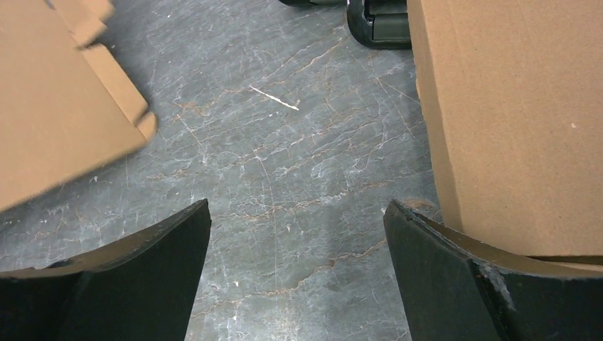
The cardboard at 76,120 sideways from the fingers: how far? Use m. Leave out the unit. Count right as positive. -0.239
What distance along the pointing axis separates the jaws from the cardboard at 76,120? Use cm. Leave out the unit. 16.8
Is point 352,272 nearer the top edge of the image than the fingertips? no
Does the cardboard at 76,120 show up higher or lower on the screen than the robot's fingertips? higher
